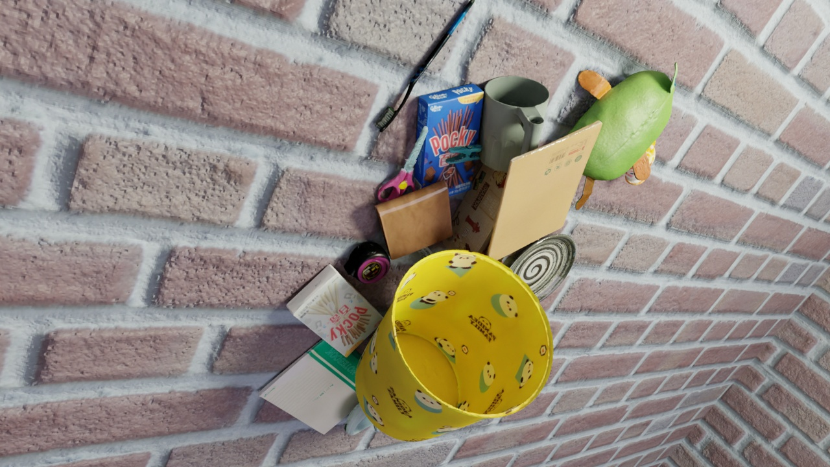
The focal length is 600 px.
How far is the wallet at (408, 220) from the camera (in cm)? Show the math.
Opposite edges: (383, 233), (450, 208)
Physical size parallel to the image plane ≈ 10.0 cm
Apparent size = sqrt((450 - 383)^2 + (233 - 208)^2) = 72 px
Depth = focal length * physical size / apparent size = 600 * 10.0 / 72 = 83.3 cm
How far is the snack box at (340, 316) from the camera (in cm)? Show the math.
Opposite edges: (306, 284), (362, 341)
Physical size parallel to the image plane ≈ 11.8 cm
Apparent size = sqrt((362 - 306)^2 + (341 - 284)^2) = 80 px
Depth = focal length * physical size / apparent size = 600 * 11.8 / 80 = 88.5 cm
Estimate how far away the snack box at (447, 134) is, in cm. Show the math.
Opposite edges: (460, 85), (451, 196)
Physical size parallel to the image plane ≈ 14.9 cm
Apparent size = sqrt((460 - 451)^2 + (196 - 85)^2) = 111 px
Depth = focal length * physical size / apparent size = 600 * 14.9 / 111 = 80.5 cm
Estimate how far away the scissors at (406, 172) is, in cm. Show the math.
Opposite edges: (427, 128), (376, 198)
Physical size parallel to the image plane ≈ 11.4 cm
Apparent size = sqrt((427 - 376)^2 + (198 - 128)^2) = 87 px
Depth = focal length * physical size / apparent size = 600 * 11.4 / 87 = 78.6 cm
